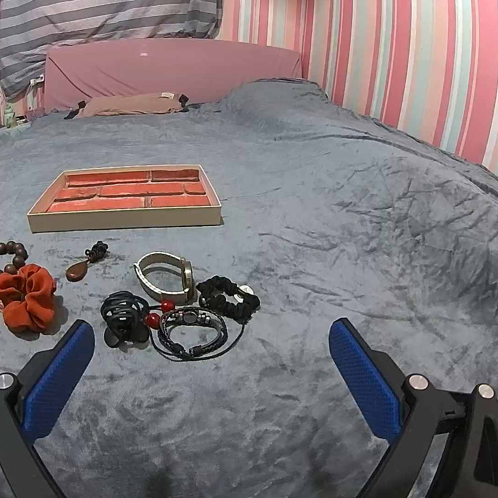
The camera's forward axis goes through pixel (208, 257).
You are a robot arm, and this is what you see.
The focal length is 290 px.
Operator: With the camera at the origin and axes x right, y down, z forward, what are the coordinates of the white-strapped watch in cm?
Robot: (-2.6, 6.1, 32.6)
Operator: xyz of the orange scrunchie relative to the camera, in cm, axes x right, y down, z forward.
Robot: (-19.3, 6.4, 25.0)
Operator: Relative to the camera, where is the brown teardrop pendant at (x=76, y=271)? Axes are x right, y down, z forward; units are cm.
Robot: (-17.2, 3.8, 34.1)
